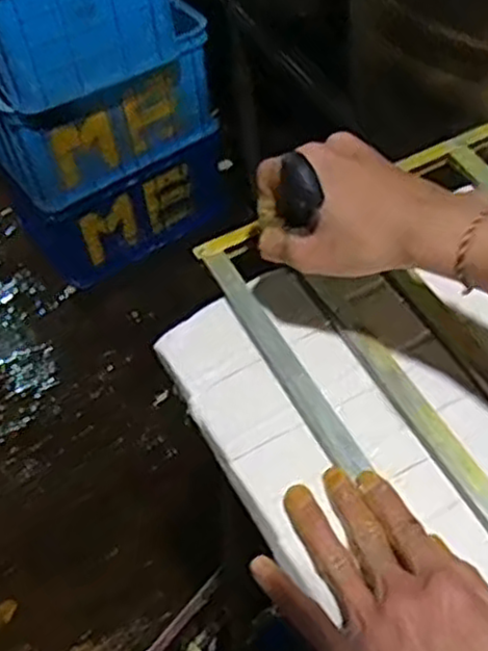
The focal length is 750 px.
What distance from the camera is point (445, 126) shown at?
1.08 metres

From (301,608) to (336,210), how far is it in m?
0.20

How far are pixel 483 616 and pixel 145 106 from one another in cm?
150.1

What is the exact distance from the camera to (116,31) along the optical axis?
56.38 inches

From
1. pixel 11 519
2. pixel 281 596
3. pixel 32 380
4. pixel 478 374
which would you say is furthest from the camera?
pixel 32 380

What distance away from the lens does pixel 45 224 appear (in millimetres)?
1770

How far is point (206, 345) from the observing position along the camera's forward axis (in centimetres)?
49.3

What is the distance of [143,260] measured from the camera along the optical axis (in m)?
1.90

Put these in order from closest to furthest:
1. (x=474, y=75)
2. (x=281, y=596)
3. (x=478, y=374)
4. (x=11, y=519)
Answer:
1. (x=281, y=596)
2. (x=478, y=374)
3. (x=474, y=75)
4. (x=11, y=519)

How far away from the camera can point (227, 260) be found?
530 mm

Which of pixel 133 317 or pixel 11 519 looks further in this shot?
pixel 133 317

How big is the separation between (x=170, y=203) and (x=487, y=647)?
5.435 feet

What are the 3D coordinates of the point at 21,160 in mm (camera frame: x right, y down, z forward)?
(-473, -348, 1641)

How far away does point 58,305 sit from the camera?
1878 mm

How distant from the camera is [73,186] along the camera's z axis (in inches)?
66.92

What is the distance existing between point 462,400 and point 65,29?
1.19m

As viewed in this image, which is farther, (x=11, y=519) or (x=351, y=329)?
(x=11, y=519)

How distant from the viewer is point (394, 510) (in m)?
0.39

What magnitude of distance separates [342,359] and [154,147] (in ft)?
4.43

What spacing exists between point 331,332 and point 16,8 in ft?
3.58

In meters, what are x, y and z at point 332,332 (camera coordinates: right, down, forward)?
(0.058, 0.005, 0.491)

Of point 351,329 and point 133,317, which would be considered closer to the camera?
point 351,329

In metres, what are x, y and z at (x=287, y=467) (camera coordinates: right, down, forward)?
(0.026, 0.084, 0.435)
